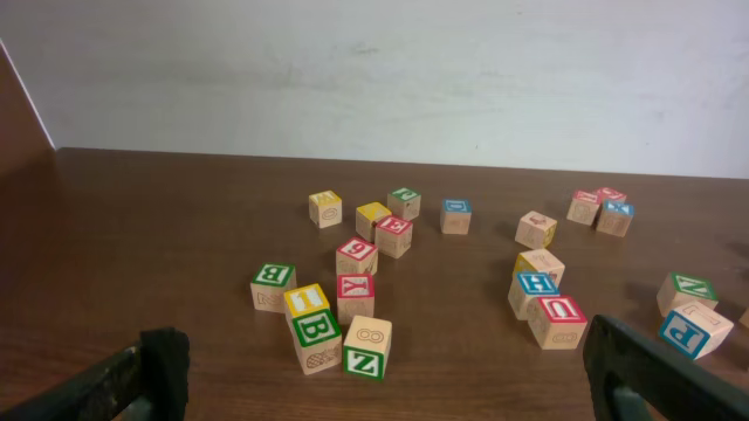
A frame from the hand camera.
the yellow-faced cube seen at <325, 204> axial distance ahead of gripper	32.6 centimetres
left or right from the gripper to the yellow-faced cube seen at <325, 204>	left
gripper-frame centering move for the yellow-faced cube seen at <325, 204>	5.6 centimetres left, 11.3 centimetres down
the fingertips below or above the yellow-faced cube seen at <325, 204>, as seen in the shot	below
